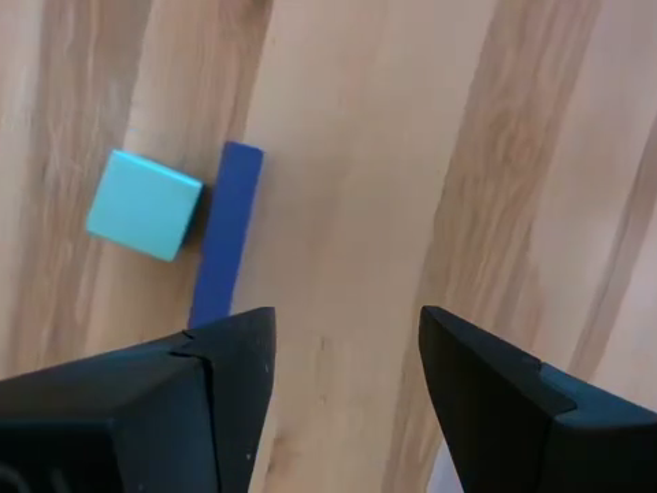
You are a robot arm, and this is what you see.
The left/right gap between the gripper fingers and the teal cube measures 65 mm left.
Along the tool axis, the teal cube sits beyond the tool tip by 50 mm.
